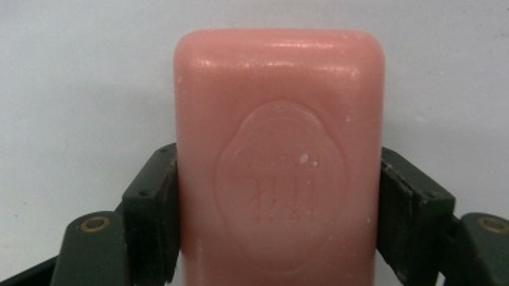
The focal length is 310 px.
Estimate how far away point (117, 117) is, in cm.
10.4
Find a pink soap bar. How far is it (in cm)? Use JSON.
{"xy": [279, 87], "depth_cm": 6.7}
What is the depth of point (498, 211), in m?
0.103
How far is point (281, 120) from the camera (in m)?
0.068
